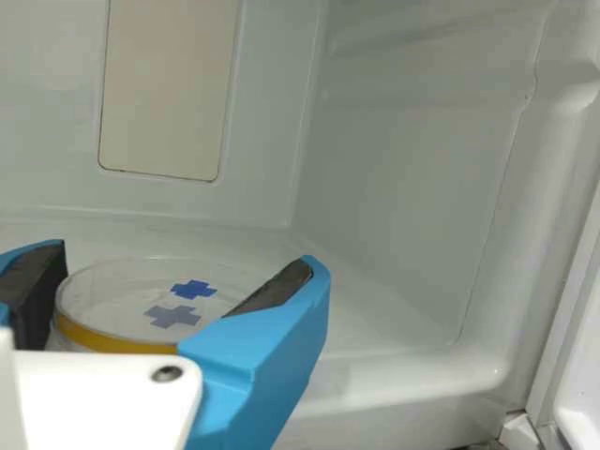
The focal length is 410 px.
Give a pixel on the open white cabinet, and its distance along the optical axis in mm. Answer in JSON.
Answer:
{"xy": [403, 187], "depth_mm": 263}

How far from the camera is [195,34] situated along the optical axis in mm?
329

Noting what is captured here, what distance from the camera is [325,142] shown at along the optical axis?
0.353 m

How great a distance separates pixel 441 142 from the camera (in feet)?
0.782

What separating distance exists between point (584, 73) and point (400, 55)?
0.420 ft

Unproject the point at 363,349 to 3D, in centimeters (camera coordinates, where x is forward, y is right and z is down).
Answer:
(19.5, 2.8, 5.9)

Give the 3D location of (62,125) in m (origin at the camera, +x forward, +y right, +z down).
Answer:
(0.312, -0.182, -0.075)

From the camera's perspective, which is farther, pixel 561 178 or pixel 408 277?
pixel 408 277

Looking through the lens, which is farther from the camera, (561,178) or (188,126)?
(188,126)

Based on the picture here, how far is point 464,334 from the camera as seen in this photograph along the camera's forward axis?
0.690ft

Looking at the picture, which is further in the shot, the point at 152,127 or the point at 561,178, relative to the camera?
the point at 152,127

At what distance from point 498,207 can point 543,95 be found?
5.4 cm

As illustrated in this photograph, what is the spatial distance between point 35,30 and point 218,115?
13.8 centimetres

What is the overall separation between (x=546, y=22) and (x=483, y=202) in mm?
85

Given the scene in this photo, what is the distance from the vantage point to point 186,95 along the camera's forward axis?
339mm

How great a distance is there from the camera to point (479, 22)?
0.220 metres

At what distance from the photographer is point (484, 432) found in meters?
0.192

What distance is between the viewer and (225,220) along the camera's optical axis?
1.228ft

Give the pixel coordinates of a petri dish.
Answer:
(118, 319)
